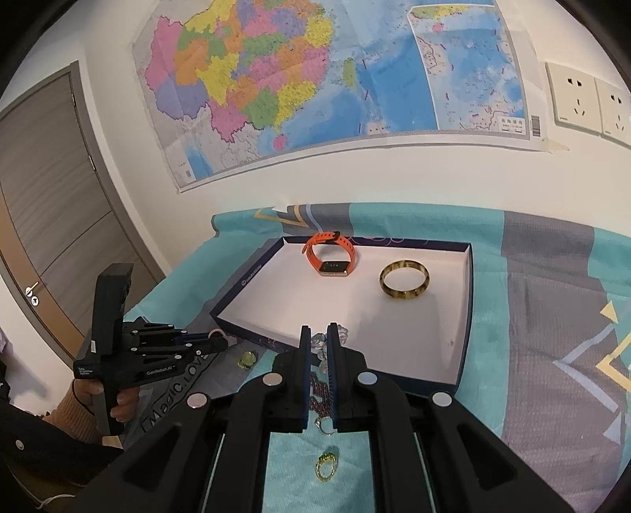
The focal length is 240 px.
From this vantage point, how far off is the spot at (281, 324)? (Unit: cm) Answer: Around 29.0 cm.
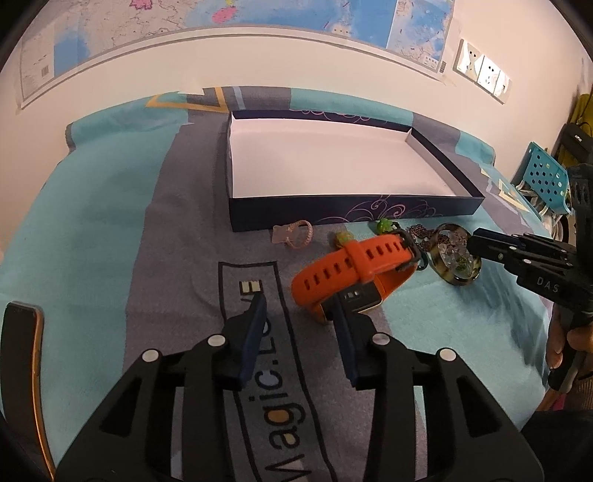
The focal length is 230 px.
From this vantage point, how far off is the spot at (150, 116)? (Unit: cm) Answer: Around 27.7 cm.
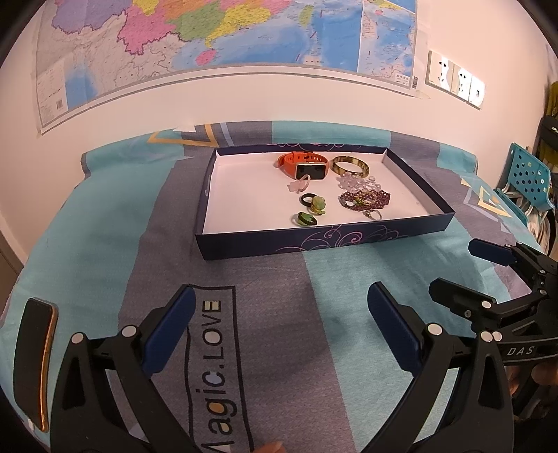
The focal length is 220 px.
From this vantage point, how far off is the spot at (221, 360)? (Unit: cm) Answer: Around 12.1 cm.
